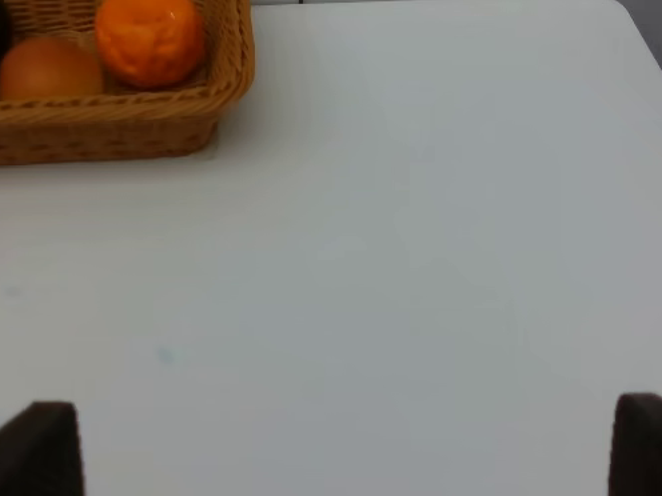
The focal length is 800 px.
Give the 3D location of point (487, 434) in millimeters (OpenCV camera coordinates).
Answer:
(79, 94, 410)

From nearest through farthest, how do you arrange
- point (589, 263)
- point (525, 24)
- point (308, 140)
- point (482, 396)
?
point (482, 396) → point (589, 263) → point (308, 140) → point (525, 24)

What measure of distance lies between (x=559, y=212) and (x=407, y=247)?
0.342ft

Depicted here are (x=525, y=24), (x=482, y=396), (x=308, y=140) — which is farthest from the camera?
(x=525, y=24)

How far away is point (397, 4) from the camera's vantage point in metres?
0.676

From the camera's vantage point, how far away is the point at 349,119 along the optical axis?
1.884ft

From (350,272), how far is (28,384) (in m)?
0.187

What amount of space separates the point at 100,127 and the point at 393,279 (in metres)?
0.201

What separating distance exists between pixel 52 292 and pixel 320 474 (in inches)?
7.46

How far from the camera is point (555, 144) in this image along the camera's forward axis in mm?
561

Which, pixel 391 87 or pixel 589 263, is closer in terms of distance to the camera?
pixel 589 263

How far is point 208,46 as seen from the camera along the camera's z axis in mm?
578

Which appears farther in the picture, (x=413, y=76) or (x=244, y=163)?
(x=413, y=76)

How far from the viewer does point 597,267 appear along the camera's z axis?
19.19 inches

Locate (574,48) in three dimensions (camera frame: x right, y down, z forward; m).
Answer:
(0.192, -0.158, 0.640)

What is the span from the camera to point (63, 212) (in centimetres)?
50.6

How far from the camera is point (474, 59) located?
2.055 feet

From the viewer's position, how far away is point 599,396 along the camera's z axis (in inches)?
16.82

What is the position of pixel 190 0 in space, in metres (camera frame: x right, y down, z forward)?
(-0.098, -0.173, 0.560)

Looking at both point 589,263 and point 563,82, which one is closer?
point 589,263

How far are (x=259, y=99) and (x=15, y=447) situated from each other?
504mm

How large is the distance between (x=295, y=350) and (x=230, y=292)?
56 millimetres

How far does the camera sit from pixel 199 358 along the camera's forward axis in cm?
43.6
